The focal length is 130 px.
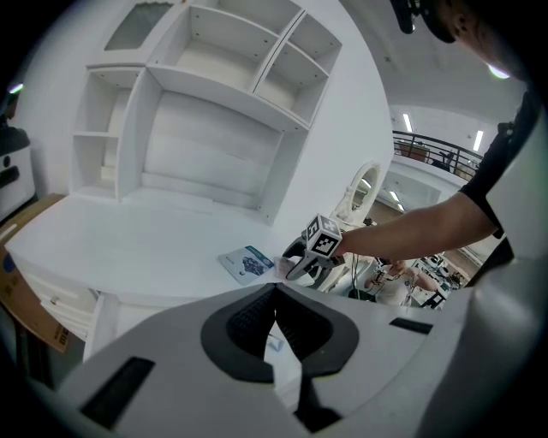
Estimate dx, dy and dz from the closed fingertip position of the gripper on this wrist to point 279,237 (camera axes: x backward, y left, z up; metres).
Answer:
(-0.505, -0.024, -0.031)

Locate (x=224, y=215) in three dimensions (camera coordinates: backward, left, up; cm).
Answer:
(-59.7, 23.0, 2.3)

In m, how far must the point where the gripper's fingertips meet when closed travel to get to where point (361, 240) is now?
0.290

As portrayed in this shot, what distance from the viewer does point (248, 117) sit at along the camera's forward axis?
0.578m

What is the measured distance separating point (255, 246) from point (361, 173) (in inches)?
52.74

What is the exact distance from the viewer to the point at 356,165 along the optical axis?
1111 mm

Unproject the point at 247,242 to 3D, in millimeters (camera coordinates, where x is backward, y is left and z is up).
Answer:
(-469, 96, -84)

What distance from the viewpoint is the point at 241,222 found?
1.957ft

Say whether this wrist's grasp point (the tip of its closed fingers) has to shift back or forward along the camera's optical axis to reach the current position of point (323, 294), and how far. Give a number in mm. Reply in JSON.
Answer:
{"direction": "back", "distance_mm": 30}

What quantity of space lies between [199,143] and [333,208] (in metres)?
1.243

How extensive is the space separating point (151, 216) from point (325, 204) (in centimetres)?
123.4

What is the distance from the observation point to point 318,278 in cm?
153.3

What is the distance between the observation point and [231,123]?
0.562m

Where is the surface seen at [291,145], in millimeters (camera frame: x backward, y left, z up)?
(-612, -96, 383)

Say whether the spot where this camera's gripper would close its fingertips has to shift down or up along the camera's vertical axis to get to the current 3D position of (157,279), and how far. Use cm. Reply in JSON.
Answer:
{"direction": "down", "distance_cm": 7.2}

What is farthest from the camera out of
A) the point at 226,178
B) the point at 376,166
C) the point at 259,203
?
the point at 376,166

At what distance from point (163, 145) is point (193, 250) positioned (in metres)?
0.572

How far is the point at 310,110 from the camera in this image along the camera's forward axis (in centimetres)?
49.0

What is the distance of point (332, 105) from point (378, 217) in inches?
223.50

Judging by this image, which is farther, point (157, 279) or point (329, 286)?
point (329, 286)

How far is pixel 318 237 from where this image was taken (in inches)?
11.35

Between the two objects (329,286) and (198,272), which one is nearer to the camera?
(198,272)

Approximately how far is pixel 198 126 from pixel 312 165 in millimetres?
769

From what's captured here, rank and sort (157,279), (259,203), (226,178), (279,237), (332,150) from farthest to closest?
(332,150)
(259,203)
(226,178)
(279,237)
(157,279)

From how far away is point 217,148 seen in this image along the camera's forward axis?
596mm

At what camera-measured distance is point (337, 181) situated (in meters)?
1.095

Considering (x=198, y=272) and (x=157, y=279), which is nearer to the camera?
(x=157, y=279)
